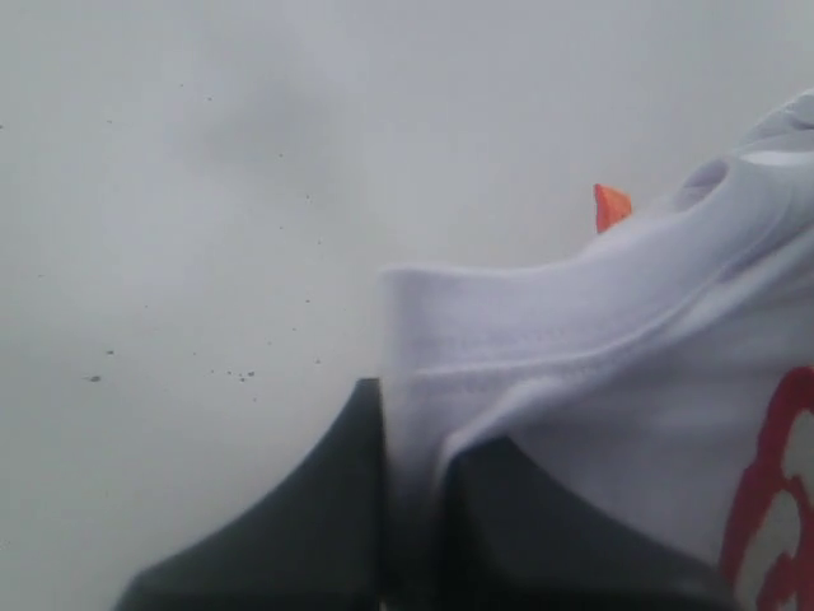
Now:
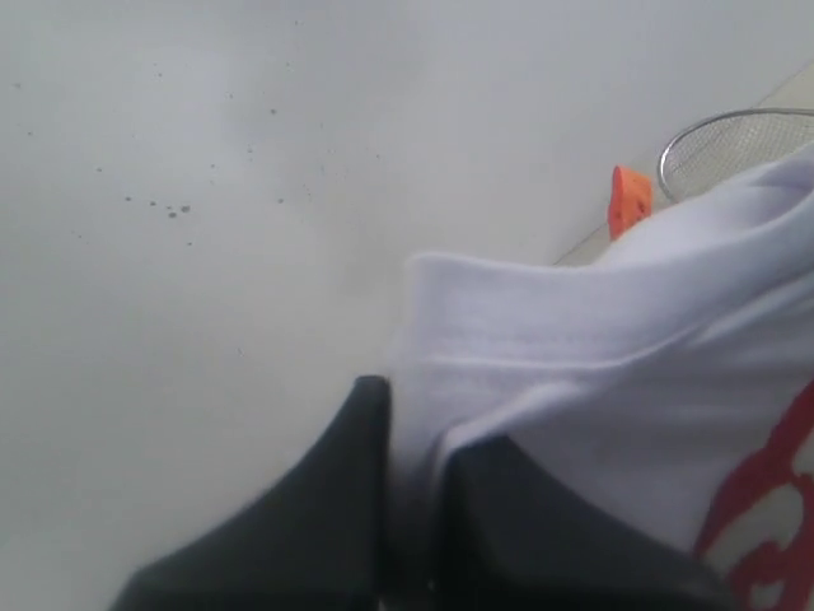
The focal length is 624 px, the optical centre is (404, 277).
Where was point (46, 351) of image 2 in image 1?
[151, 483]
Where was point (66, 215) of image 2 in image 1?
[168, 383]
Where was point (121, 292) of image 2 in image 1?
[202, 435]
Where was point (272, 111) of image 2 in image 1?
[302, 300]
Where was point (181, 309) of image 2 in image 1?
[244, 447]
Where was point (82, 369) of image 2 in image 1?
[174, 497]
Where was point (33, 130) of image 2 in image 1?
[150, 329]
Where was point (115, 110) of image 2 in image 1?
[200, 311]
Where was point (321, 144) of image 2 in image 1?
[338, 318]
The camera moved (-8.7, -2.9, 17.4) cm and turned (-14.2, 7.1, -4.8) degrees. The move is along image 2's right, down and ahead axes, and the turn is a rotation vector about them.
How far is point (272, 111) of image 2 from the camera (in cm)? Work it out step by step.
Match in image 1: (302, 300)
Lens distortion: small
Without the rotation = (302, 300) rotated by (14.2, -7.1, 4.8) degrees = (222, 129)
Shift in x = 222 - 272 = -50 px
Pixels from centre = 222 - 404 = -182 px
Depth = (focal length · move right - pixels from centre · move ahead) / shift = (624 · (-8.7) - (-182) · 17.4) / (-50) = (-5428.8 - (-3166.8)) / (-50) = -2262 / (-50) = 45.2 cm
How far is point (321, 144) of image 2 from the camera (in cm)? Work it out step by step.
Match in image 1: (338, 318)
Lens distortion: small
Without the rotation = (338, 318) rotated by (14.2, -7.1, 4.8) degrees = (260, 152)
Shift in x = 260 - 321 = -61 px
Pixels from centre = 260 - 404 = -144 px
Depth = (focal length · move right - pixels from centre · move ahead) / shift = (624 · (-8.7) - (-144) · 17.4) / (-61) = (-5428.8 - (-2505.6)) / (-61) = -2923.2 / (-61) = 47.9 cm
